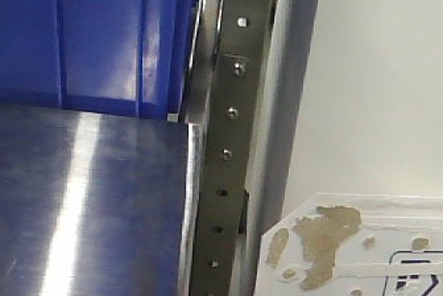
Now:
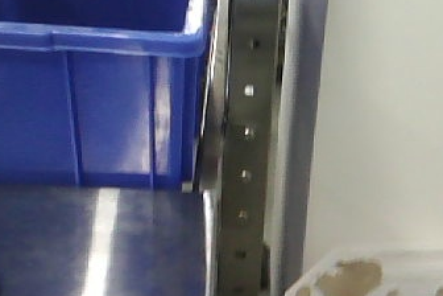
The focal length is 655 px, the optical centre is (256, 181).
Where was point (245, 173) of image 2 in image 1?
[233, 109]
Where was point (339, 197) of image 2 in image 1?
[324, 142]
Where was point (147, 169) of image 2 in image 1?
[132, 96]
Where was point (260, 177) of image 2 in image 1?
[247, 115]
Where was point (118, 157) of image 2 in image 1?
[103, 81]
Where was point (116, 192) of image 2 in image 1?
[99, 116]
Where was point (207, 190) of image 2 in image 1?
[193, 123]
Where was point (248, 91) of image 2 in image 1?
[241, 23]
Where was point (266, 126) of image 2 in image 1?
[257, 63]
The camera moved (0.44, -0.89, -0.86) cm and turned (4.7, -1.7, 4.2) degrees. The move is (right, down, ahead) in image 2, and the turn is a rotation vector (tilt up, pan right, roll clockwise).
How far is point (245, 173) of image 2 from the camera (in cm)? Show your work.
In image 1: (233, 109)
Lens distortion: small
Corrected for the turn = (233, 109) rotated by (-4.7, 1.7, -4.2) degrees = (249, 164)
Shift in y = 164 − 173 = -9 px, too small to triangulate
Depth ≈ 73.1 cm
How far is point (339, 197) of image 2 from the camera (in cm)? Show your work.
In image 1: (324, 142)
Lens distortion: small
Corrected for the turn = (324, 142) rotated by (-4.7, 1.7, -4.2) degrees = (342, 190)
Shift in y = 190 − 197 = -7 px, too small to triangulate
Depth ≈ 83.9 cm
